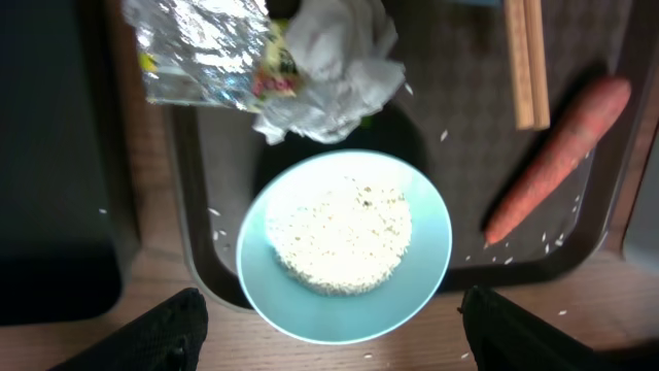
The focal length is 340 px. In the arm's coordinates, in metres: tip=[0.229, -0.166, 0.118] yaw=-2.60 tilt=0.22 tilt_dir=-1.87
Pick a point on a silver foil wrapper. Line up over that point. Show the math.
Silver foil wrapper: pixel (201, 52)
Spot straight below the gripper: (297, 179)
Error right in the image ≈ -0.048 m
Error up in the image ≈ 0.073 m
Image right, in the arm's axes = (cos(yaw), sin(yaw)) = (cos(-2.60), sin(-2.60)) = (-0.857, -0.516)
Image up, in the arm's axes = (-sin(yaw), cos(yaw)) = (0.516, -0.857)
Move = error right · image right + error up · image up = -0.048 · (-0.857, -0.516) + 0.073 · (0.516, -0.857) = (0.079, -0.038) m
Goal = tip + move = (0.229, -0.166) + (0.079, -0.038) = (0.308, -0.204) m
Length of the move = √(0.079² + (-0.038)²) = 0.088 m
Lined up before the move (within 0.02 m)? 0.088 ≥ 0.02, so no
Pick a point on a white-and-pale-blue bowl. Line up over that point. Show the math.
White-and-pale-blue bowl: pixel (345, 242)
Spot straight below the gripper: (297, 179)
Error right in the image ≈ 0.029 m
Error up in the image ≈ -0.039 m
Image right, in the arm's axes = (cos(yaw), sin(yaw)) = (cos(-2.60), sin(-2.60)) = (-0.857, -0.516)
Image up, in the arm's axes = (-sin(yaw), cos(yaw)) = (0.516, -0.857)
Move = error right · image right + error up · image up = 0.029 · (-0.857, -0.516) + (-0.039) · (0.516, -0.857) = (-0.045, 0.018) m
Goal = tip + move = (0.229, -0.166) + (-0.045, 0.018) = (0.184, -0.148) m
Length of the move = √((-0.045)² + 0.018²) = 0.048 m
Lined up before the move (within 0.02 m)? 0.048 ≥ 0.02, so no
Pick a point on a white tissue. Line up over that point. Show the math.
White tissue: pixel (335, 67)
Spot straight below the gripper: (297, 179)
Error right in the image ≈ 0.018 m
Error up in the image ≈ 0.066 m
Image right, in the arm's axes = (cos(yaw), sin(yaw)) = (cos(-2.60), sin(-2.60)) = (-0.857, -0.516)
Image up, in the arm's axes = (-sin(yaw), cos(yaw)) = (0.516, -0.857)
Move = error right · image right + error up · image up = 0.018 · (-0.857, -0.516) + 0.066 · (0.516, -0.857) = (0.019, -0.066) m
Goal = tip + move = (0.229, -0.166) + (0.019, -0.066) = (0.248, -0.232) m
Length of the move = √(0.019² + (-0.066)²) = 0.069 m
Lined up before the move (within 0.02 m)? 0.069 ≥ 0.02, so no
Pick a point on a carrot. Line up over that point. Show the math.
Carrot: pixel (557, 155)
Spot straight below the gripper: (297, 179)
Error right in the image ≈ 0.165 m
Error up in the image ≈ 0.018 m
Image right, in the arm's axes = (cos(yaw), sin(yaw)) = (cos(-2.60), sin(-2.60)) = (-0.857, -0.516)
Image up, in the arm's axes = (-sin(yaw), cos(yaw)) = (0.516, -0.857)
Move = error right · image right + error up · image up = 0.165 · (-0.857, -0.516) + 0.018 · (0.516, -0.857) = (-0.132, -0.101) m
Goal = tip + move = (0.229, -0.166) + (-0.132, -0.101) = (0.097, -0.267) m
Length of the move = √((-0.132)² + (-0.101)²) = 0.166 m
Lined up before the move (within 0.02 m)? 0.166 ≥ 0.02, so no
